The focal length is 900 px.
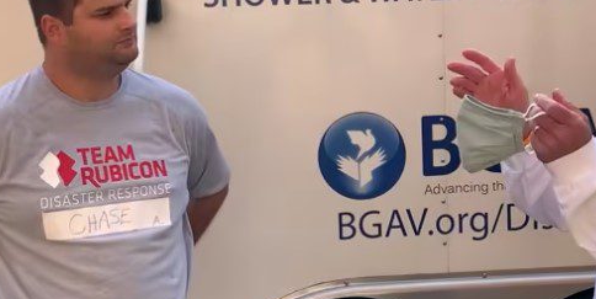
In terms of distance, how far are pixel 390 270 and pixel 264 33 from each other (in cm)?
83

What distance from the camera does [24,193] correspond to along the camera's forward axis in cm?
197

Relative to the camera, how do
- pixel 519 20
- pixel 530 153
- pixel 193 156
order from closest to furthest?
pixel 530 153 < pixel 193 156 < pixel 519 20

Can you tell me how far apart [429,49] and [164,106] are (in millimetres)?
955

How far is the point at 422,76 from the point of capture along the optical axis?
2.72 meters

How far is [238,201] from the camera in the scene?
2.77 metres

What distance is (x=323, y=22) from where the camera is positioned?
2.70m

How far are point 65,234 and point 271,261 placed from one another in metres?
0.94

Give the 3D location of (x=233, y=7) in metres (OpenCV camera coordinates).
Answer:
(-0.19, -0.42, 2.68)

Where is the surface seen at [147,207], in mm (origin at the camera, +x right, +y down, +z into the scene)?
(-336, 128, 2034)

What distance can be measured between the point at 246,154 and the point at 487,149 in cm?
110

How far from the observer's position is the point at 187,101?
217cm

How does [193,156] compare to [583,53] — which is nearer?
[193,156]

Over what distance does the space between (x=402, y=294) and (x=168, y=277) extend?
0.97 meters

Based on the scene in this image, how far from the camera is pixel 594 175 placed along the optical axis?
1562 millimetres

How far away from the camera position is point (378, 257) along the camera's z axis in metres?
2.80

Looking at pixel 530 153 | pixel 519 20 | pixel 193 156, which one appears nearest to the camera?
pixel 530 153

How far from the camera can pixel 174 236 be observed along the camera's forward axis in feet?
6.92

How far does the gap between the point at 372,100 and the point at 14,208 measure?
1.16 metres

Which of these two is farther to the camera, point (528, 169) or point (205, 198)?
point (205, 198)

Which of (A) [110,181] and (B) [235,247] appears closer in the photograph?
(A) [110,181]

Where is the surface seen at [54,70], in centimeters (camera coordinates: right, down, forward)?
(-54, -18, 204)

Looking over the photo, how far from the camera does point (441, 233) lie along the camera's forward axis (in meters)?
2.80
